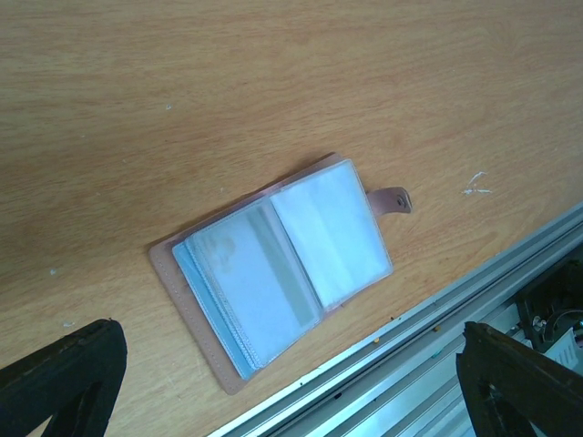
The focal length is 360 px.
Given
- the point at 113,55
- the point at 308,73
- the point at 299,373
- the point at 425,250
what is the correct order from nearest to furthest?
the point at 113,55, the point at 299,373, the point at 308,73, the point at 425,250

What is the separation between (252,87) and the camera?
25.0 centimetres

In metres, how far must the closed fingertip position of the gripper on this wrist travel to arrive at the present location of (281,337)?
0.14

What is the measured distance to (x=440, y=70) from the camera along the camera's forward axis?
348 millimetres

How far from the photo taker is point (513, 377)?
0.234 ft

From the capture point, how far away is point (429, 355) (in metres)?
0.31

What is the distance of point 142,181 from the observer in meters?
0.21

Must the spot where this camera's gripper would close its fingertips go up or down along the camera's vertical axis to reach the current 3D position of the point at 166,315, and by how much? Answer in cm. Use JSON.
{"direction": "down", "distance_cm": 2.5}

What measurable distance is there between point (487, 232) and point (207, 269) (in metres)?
0.30

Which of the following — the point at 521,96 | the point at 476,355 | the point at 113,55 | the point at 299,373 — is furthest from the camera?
the point at 521,96

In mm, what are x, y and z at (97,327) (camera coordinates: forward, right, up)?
(85, -46, -27)

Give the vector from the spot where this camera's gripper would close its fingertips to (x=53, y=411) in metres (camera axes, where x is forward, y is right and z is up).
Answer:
(-0.027, -0.046, -0.004)

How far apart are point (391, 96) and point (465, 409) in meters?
0.29

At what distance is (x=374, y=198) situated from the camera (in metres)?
0.29

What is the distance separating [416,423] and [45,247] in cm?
30.3

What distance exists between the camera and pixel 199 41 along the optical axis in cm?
23.5

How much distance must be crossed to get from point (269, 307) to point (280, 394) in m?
0.07

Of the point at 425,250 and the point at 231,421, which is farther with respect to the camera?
the point at 425,250

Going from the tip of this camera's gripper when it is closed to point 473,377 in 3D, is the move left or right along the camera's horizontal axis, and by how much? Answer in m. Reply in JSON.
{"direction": "right", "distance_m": 0.045}

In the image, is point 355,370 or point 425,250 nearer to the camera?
point 355,370

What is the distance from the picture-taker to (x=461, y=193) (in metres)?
0.35

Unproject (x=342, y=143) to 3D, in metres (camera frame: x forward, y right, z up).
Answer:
(0.283, 0.042, 0.058)

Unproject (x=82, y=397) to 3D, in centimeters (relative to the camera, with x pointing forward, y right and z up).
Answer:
(8.1, -4.7, -4.2)

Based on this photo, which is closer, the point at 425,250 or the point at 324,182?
the point at 324,182

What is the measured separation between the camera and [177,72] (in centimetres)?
22.6

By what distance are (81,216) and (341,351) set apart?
198mm

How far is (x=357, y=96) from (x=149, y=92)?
0.16 meters
